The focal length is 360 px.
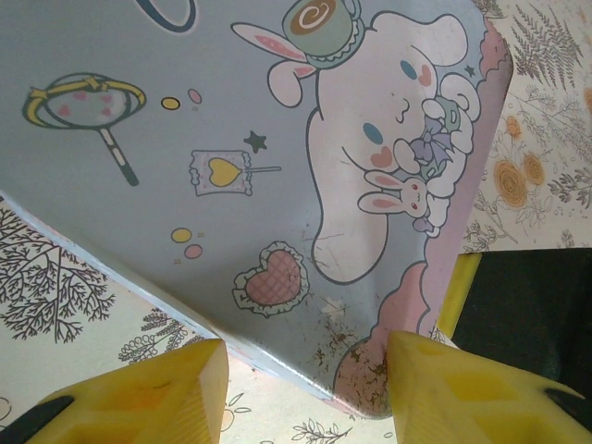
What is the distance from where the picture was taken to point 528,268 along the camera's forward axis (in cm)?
12.4

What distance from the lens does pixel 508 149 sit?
28.4cm

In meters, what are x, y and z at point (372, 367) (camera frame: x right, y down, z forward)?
(0.019, 0.038, 0.095)

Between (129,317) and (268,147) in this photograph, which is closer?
(268,147)

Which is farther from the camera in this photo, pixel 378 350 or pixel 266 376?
pixel 266 376

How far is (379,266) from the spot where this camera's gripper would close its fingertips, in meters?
0.032

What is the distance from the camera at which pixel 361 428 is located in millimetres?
167

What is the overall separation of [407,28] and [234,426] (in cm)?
16.6

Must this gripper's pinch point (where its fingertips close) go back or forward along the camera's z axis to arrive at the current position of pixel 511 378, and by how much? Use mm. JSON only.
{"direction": "back", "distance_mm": 27}

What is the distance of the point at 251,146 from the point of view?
9.7 cm

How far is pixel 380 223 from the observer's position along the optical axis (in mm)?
108

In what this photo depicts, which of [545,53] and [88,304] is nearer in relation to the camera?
[88,304]

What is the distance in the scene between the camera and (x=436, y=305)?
4.40 inches

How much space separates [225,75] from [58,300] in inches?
3.80

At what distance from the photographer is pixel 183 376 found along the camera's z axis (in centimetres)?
7.1

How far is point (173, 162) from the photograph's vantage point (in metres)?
0.088

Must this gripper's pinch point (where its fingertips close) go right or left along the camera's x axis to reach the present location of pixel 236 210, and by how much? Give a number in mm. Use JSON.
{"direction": "left", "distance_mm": 18}

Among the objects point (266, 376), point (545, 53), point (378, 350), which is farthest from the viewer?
point (545, 53)

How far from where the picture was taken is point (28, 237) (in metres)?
0.125

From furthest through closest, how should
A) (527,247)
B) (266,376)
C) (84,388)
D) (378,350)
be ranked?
(527,247) → (266,376) → (378,350) → (84,388)

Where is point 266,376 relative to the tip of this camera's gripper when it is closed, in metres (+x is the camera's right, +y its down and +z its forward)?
(-0.016, 0.031, 0.059)

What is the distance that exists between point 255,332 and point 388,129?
0.250 feet

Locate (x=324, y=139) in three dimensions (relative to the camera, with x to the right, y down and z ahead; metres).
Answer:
(0.007, -0.025, 0.107)

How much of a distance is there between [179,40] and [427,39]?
0.305ft

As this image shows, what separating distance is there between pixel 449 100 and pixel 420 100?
0.015m

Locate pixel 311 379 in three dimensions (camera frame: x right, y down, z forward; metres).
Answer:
(0.003, 0.039, 0.088)
